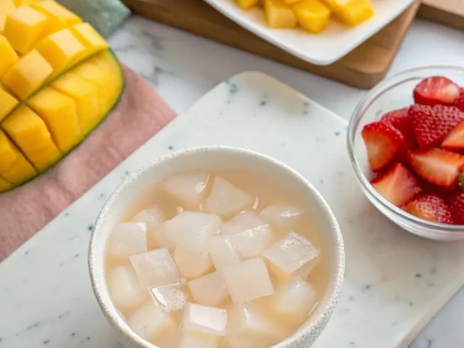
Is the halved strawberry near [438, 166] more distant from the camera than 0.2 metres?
Yes.
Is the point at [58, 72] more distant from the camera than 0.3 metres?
Yes.
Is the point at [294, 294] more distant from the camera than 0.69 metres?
No.
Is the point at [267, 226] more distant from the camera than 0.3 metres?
Yes.
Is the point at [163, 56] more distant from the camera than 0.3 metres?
Yes.
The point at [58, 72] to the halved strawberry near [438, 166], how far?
Roughly 19 centimetres.
